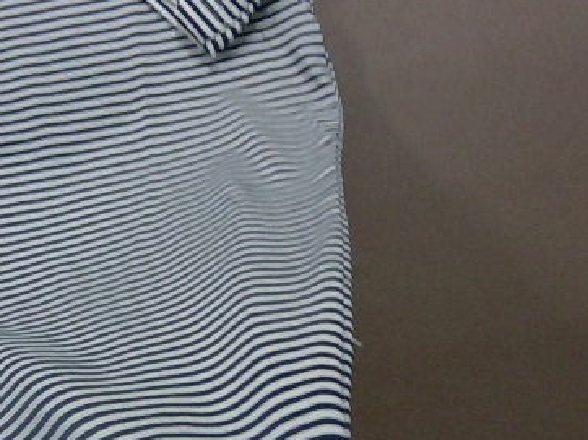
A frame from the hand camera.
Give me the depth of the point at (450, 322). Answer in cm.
39.9 cm
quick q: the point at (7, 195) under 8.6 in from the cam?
Nope
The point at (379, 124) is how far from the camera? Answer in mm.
418 mm
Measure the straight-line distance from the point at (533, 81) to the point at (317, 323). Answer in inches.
8.1 in
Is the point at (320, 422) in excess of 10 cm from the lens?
Yep
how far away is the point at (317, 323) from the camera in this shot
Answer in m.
0.295 m
